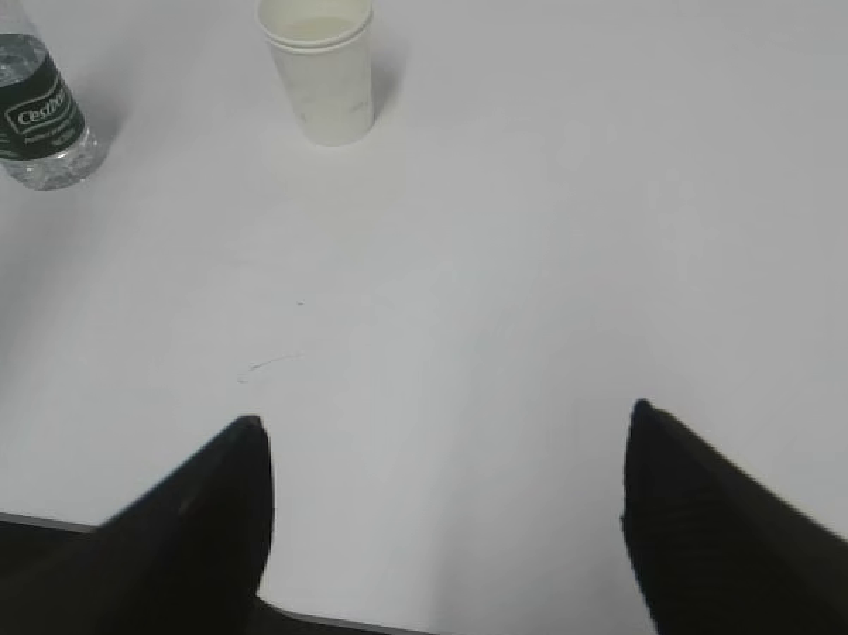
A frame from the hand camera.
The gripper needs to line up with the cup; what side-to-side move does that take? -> 7.5cm to the left.
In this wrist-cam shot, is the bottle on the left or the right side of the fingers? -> Left.
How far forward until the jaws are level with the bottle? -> ~33.9cm.
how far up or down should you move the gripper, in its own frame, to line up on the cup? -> 4.9cm up.
